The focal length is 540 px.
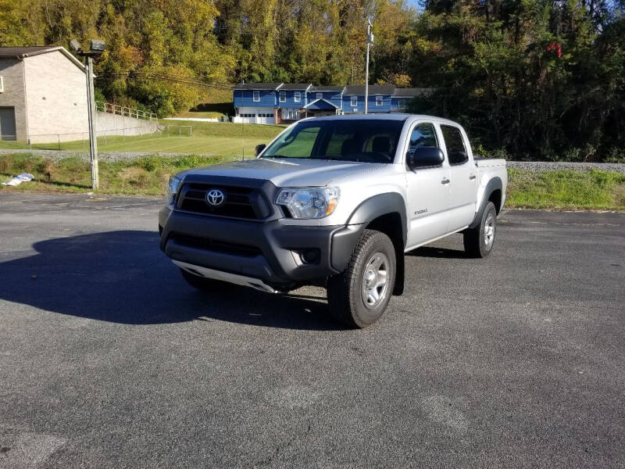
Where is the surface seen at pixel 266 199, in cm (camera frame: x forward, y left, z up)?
(416, 36, 27)

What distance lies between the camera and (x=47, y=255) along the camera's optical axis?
738 cm

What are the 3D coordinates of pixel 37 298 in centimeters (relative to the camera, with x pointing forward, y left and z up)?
(539, 274, -64)

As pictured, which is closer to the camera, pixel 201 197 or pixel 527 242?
pixel 201 197

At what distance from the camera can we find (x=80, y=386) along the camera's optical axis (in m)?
3.51

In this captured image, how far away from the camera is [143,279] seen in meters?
6.20

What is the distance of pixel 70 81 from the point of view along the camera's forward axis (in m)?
42.8

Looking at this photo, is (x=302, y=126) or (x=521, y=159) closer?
(x=302, y=126)

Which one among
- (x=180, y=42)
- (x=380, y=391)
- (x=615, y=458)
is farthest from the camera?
(x=180, y=42)

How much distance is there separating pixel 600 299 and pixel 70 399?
5.08m

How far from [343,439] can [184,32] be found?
7991 cm

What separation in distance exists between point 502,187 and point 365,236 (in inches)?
167

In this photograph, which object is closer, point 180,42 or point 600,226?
point 600,226

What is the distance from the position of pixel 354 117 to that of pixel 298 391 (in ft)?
11.2

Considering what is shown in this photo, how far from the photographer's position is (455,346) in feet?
14.1

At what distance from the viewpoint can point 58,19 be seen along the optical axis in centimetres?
6353

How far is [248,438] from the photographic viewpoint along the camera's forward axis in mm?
2939

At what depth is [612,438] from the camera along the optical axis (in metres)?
2.98

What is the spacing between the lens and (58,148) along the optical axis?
32.5 metres

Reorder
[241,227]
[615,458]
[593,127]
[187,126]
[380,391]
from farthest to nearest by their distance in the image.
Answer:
[187,126], [593,127], [241,227], [380,391], [615,458]

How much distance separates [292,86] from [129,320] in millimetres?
75904

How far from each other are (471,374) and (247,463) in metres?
1.80

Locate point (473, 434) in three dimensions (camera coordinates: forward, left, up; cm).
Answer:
(302, -90, -112)
